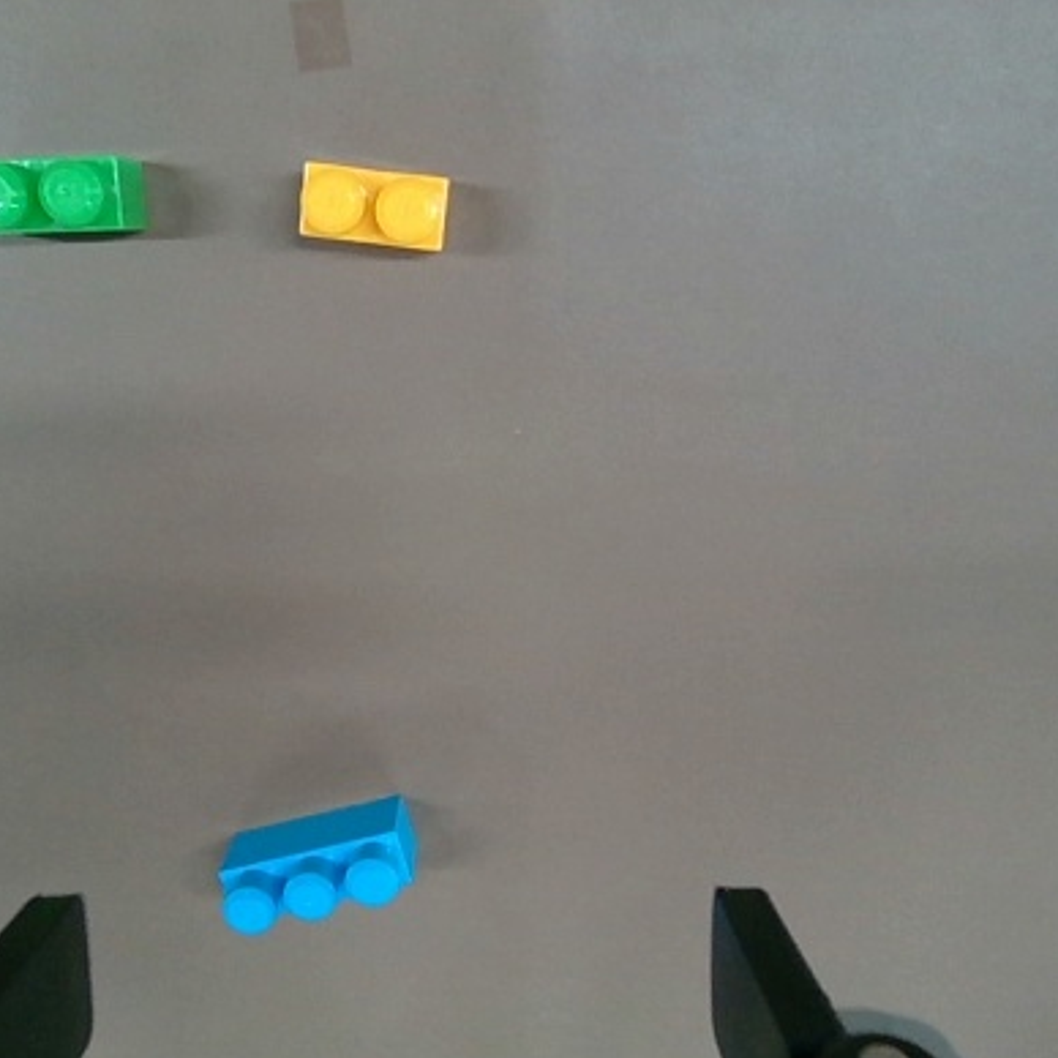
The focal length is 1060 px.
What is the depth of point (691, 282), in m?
0.498
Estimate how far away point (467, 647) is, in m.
0.545
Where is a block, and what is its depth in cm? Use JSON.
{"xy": [304, 865], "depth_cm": 54.0}
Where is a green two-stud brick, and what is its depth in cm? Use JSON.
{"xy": [72, 192], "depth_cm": 43.5}
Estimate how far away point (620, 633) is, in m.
0.543
